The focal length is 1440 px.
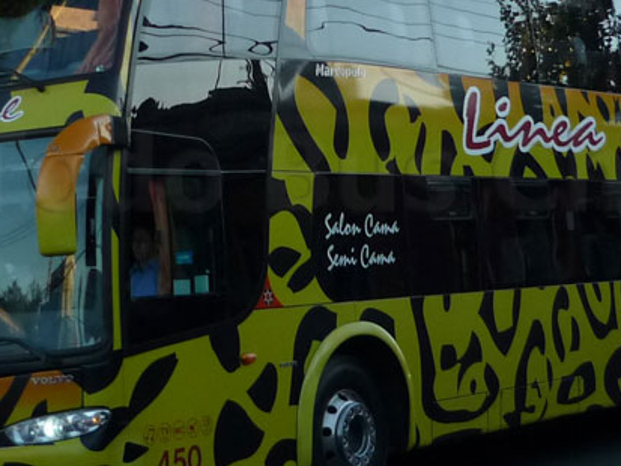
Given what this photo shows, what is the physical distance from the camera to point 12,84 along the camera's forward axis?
326 inches

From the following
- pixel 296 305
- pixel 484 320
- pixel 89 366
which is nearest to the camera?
pixel 89 366

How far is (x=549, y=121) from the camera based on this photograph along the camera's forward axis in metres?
11.8

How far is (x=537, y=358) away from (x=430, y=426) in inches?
59.5

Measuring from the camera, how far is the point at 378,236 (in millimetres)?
9956

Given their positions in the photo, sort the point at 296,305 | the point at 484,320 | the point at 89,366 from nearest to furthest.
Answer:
the point at 89,366, the point at 296,305, the point at 484,320

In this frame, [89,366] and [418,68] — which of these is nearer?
[89,366]

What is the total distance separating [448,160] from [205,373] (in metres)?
3.07

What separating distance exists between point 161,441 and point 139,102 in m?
1.91

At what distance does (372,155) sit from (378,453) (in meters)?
2.03

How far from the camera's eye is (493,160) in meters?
11.1

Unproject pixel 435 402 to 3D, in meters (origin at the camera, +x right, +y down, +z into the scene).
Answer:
(0.89, 1.20, 10.34)

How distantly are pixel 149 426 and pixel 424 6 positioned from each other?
13.7ft

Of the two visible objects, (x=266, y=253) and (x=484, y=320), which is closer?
(x=266, y=253)

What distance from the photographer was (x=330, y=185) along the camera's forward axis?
31.4 feet

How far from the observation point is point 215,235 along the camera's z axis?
862cm

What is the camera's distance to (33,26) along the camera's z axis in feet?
27.9

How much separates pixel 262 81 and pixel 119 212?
1.65 metres

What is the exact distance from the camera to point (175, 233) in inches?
329

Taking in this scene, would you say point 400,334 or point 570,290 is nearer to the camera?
point 400,334

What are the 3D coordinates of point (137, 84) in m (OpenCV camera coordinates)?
(-0.98, -0.84, 8.16)

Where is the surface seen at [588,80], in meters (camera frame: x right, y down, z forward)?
(2.40, -1.32, 12.42)

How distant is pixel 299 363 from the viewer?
9190mm
